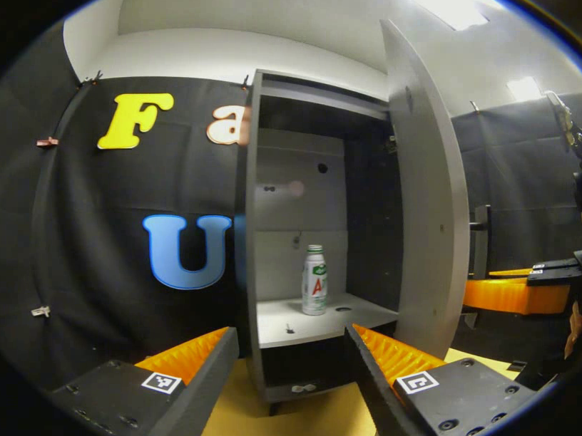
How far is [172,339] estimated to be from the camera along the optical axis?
25.99 inches

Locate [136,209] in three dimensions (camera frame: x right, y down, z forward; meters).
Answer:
(-0.542, -0.035, 0.670)

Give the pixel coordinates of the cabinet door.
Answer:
(426, 198)

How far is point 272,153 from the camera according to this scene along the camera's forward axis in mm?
709

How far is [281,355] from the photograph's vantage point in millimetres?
610

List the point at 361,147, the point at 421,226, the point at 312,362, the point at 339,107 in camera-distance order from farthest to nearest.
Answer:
the point at 361,147 > the point at 312,362 > the point at 339,107 > the point at 421,226

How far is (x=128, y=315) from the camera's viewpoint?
0.604m

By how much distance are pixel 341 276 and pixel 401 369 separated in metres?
0.695

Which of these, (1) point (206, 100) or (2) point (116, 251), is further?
(1) point (206, 100)

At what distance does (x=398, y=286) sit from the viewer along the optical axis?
49.6 centimetres

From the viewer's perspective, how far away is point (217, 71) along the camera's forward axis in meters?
0.891

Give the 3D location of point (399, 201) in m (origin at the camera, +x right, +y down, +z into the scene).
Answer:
(0.264, -0.045, 0.509)

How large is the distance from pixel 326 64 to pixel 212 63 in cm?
70.7

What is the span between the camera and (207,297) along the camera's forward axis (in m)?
0.739

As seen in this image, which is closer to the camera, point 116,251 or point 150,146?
point 116,251

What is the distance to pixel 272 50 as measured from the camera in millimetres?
1028

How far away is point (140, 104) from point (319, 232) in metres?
0.942

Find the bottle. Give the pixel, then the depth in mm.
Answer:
[314, 279], 548 mm

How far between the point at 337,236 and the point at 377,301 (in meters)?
0.280
